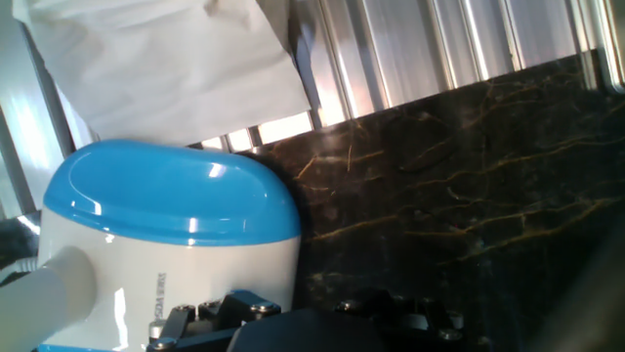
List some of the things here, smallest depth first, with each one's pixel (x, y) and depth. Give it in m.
1. white paper bag: [181, 72], 0.248 m
2. blue and white appliance: [159, 229], 0.251 m

